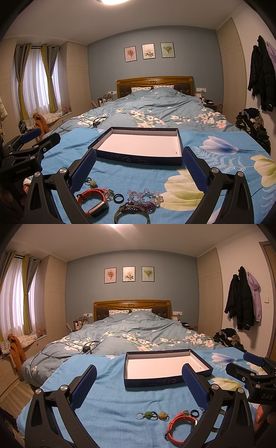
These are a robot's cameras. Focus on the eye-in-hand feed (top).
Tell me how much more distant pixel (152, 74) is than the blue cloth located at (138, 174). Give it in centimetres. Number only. 204
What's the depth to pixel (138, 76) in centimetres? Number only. 239
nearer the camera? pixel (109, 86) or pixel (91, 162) pixel (91, 162)
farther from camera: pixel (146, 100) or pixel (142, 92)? pixel (142, 92)
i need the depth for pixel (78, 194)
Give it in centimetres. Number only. 16
